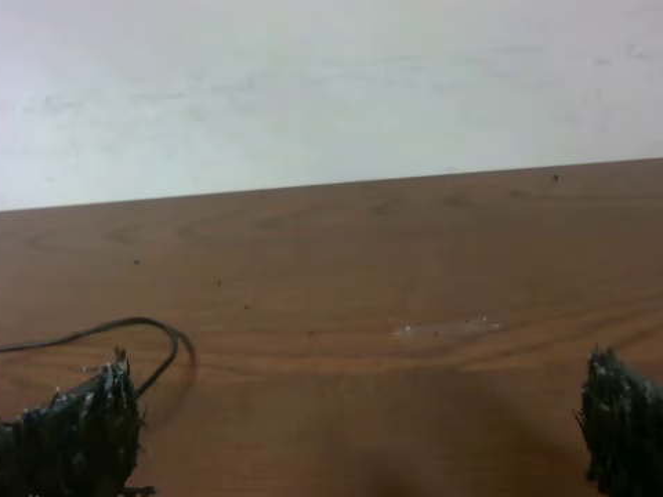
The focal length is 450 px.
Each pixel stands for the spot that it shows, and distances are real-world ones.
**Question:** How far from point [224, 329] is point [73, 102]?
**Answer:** The 3D distance between point [73, 102] and point [224, 329] comes to 40 centimetres.

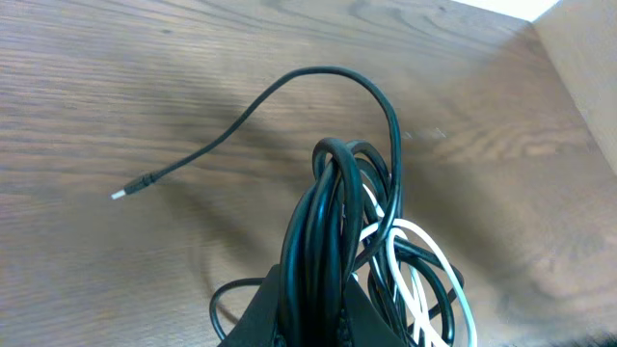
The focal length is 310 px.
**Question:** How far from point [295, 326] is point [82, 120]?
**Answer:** The 3D distance between point [82, 120] and point [295, 326] comes to 29 centimetres.

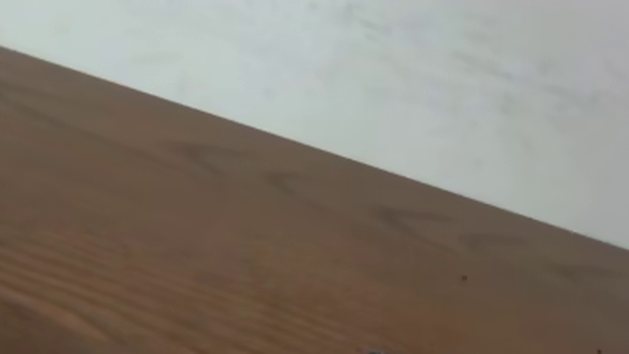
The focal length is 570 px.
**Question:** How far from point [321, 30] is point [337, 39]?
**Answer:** The 3D distance between point [337, 39] and point [321, 30] comes to 2 centimetres.

